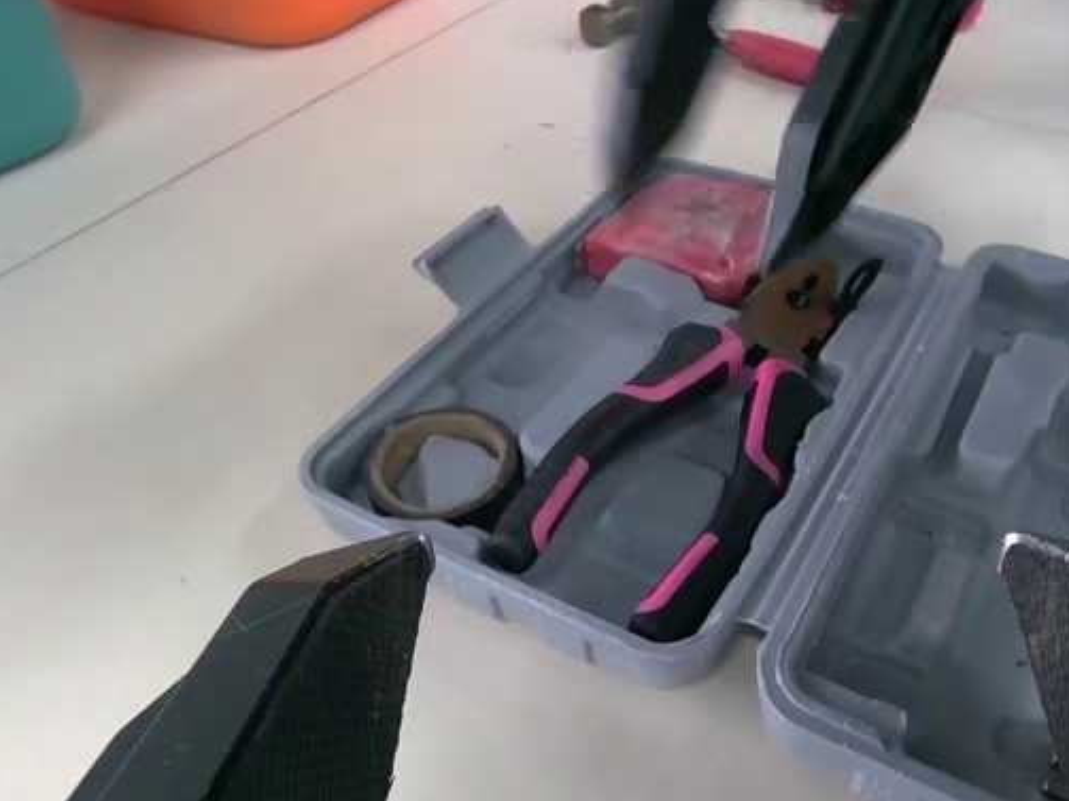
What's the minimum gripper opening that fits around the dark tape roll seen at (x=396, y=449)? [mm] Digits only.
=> 42
